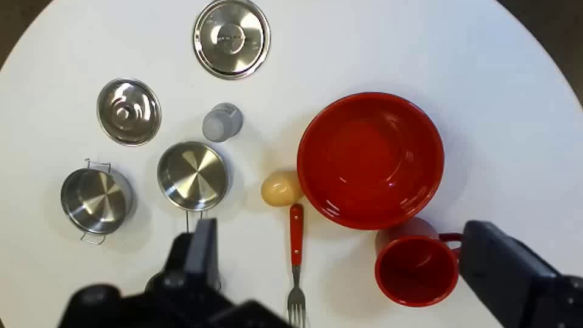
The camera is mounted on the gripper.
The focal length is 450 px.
[request] what is distance of the surface at column 261, row 83 to the camera
In mm, please.
[reply] 571 millimeters
[request] Straight-line distance, the surface at column 144, row 164 to the surface at column 533, row 103 (mm)?
[reply] 491 millimeters
[request] At what distance from the camera does the surface at column 557, row 286 appear (mm)?
[reply] 121 millimeters
[request] Estimate depth: the surface at column 301, row 0. In mm, please.
[reply] 545 millimeters
[request] How far away does the surface at column 144, row 164 sit from the point where this was shot (mm)?
[reply] 613 millimeters
[request] Estimate depth: the surface at column 147, row 201. In mm, please.
[reply] 626 millimeters
